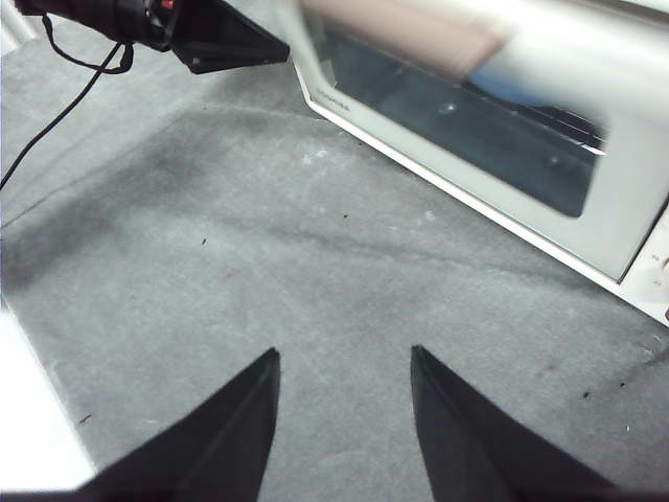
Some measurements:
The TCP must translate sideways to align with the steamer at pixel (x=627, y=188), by 0.139 m right.
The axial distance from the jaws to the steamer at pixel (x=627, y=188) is 0.122 m.
